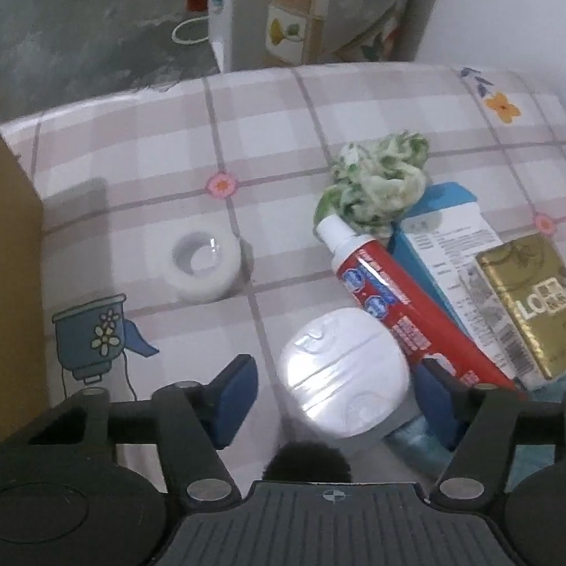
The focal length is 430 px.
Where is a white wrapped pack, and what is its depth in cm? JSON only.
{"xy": [343, 372], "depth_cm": 15.6}
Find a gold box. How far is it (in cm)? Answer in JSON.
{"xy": [543, 308], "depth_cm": 19.2}
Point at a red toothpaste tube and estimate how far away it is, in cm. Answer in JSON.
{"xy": [392, 300], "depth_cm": 19.8}
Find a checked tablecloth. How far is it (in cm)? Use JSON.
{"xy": [135, 163], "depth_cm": 26.1}
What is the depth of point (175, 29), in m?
0.996
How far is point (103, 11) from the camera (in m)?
1.029
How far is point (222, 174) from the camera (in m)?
0.267
